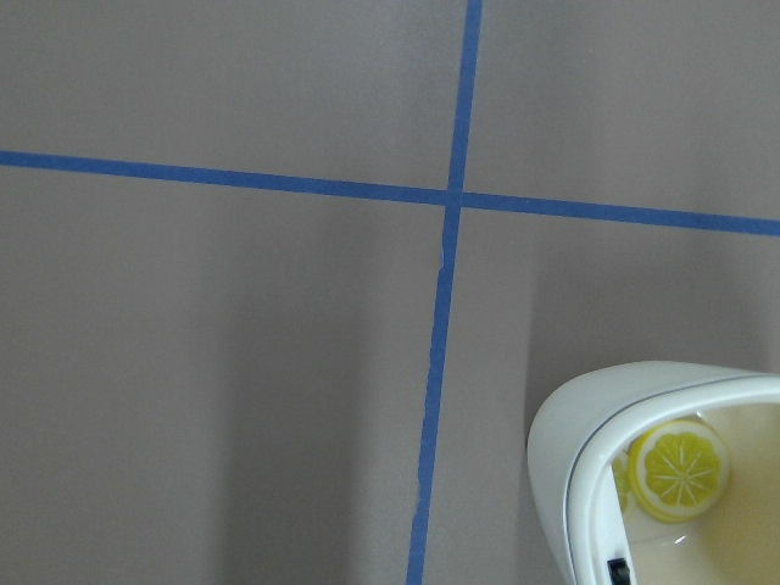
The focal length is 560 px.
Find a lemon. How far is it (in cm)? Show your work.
Pixel: (678, 462)
Edges: (633, 493), (725, 447)
Size in pixels = sqrt((725 - 633)**2 + (493 - 447)**2) = 103 px
Real size ~ 6.2 cm
Distance = focal length * real size / size in pixels = 560 * 6.2 / 103 = 33.7 cm
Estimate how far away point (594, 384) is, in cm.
30.6
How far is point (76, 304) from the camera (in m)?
0.379
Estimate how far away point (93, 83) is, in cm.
38.3
